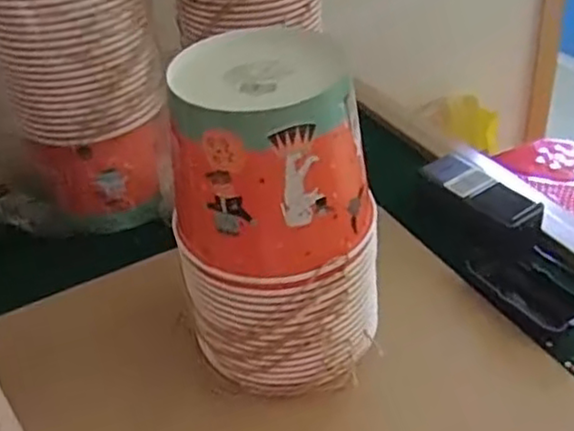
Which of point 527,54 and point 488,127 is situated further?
point 527,54

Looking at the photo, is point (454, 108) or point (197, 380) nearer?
point (197, 380)

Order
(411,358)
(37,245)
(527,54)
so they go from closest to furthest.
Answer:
1. (411,358)
2. (37,245)
3. (527,54)

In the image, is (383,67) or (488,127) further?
(383,67)

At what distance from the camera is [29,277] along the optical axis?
2.632 feet

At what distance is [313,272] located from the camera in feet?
1.64

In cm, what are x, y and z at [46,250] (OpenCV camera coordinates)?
(-28.6, 4.2, 80.9)

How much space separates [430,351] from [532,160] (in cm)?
64.1

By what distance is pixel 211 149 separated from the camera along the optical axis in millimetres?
454

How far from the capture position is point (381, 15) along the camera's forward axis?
1451 millimetres

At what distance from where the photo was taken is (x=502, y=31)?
138.7 centimetres

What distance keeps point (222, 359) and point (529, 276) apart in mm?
299

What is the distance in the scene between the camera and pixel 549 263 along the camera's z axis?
0.67m

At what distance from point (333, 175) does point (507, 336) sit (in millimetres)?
234

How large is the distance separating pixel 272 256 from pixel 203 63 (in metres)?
0.15

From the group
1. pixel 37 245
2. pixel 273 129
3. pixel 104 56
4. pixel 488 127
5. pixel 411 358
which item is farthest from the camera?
pixel 488 127

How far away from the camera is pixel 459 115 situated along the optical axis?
4.200ft

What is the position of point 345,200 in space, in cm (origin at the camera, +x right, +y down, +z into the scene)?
(4.2, -1.1, 49.6)

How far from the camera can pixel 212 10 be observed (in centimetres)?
72.4

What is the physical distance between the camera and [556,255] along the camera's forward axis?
2.219ft

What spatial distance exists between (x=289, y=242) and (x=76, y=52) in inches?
11.86

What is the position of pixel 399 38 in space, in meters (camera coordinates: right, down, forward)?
(0.238, -0.376, 1.459)

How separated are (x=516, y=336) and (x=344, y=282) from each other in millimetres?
183
